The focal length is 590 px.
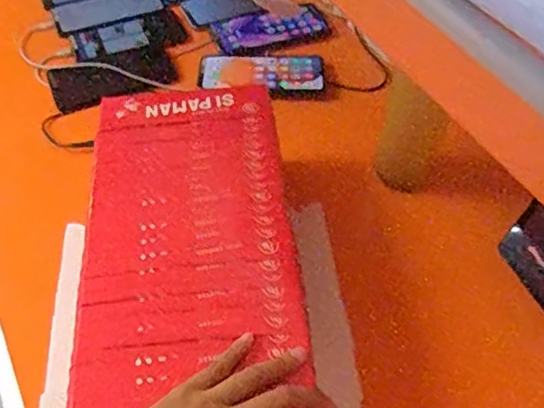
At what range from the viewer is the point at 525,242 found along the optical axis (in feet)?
2.006

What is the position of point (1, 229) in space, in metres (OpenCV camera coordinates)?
(-0.771, 0.073, 1.657)

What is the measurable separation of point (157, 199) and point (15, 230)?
4.299 feet

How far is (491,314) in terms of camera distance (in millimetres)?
596

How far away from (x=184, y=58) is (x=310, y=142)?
0.234m

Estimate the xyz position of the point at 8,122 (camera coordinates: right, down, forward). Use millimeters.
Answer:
(-664, -206, 1467)

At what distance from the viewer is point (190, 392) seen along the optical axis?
0.403 metres

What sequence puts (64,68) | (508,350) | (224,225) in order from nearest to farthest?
(224,225), (508,350), (64,68)

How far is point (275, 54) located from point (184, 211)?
39.5cm

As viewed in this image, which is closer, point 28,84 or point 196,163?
point 196,163

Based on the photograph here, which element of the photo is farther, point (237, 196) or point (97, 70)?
point (97, 70)

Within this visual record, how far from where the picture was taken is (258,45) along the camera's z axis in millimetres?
848

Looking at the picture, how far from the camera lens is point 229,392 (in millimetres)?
404

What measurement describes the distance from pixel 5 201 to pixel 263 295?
134.8 centimetres

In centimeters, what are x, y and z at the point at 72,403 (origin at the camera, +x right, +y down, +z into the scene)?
(-14.5, 14.5, 42.4)

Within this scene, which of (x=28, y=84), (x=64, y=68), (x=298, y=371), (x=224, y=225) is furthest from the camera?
(x=28, y=84)

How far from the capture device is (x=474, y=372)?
0.580 m

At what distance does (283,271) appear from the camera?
0.492 meters

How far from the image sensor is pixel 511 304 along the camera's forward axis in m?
0.594

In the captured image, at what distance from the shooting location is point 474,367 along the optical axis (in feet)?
1.910

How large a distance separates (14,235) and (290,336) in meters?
1.432

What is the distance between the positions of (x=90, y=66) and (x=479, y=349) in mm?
612
